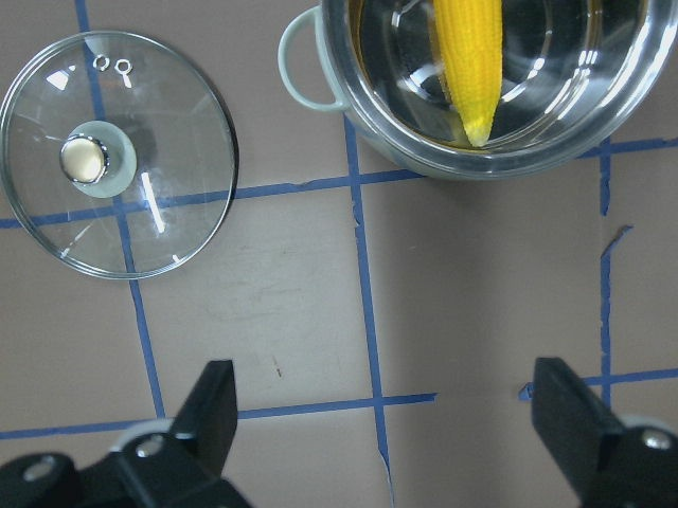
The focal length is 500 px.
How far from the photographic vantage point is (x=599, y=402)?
0.12 metres

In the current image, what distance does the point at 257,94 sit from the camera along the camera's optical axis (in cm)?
46.5

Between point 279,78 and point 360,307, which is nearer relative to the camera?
point 279,78

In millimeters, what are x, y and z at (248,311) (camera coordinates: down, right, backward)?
(61, -102, -507)

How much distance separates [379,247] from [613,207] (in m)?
0.23

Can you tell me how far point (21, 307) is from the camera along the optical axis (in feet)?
1.68

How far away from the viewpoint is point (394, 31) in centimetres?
41.2

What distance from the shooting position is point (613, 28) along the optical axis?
34.9 cm

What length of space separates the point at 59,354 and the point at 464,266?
431 mm

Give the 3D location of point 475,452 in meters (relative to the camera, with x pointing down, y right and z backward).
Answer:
(0.214, 0.136, -0.529)

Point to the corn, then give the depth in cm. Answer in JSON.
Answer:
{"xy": [470, 62], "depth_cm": 37.4}

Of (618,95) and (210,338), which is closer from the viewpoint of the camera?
(618,95)

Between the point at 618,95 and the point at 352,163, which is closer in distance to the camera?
the point at 618,95

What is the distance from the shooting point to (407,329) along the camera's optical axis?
0.51 metres

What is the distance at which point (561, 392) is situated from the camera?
0.409 ft

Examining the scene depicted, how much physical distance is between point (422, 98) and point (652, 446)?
0.36m

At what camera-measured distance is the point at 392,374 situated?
51.5cm

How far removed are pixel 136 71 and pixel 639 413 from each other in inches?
23.97

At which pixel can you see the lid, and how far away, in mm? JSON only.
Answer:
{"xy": [160, 212], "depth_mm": 490}
